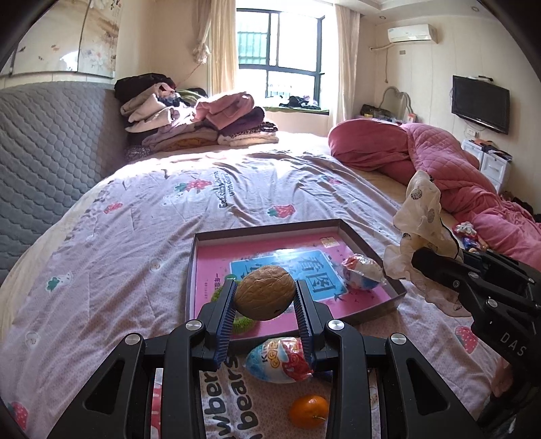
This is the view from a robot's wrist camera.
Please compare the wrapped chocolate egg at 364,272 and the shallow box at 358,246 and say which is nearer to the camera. the wrapped chocolate egg
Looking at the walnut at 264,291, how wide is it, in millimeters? 33 mm
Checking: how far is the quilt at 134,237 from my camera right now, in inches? 15.4 in
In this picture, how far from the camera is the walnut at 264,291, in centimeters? 10.0 cm
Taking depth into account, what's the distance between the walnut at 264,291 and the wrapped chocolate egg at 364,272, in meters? 0.217 m
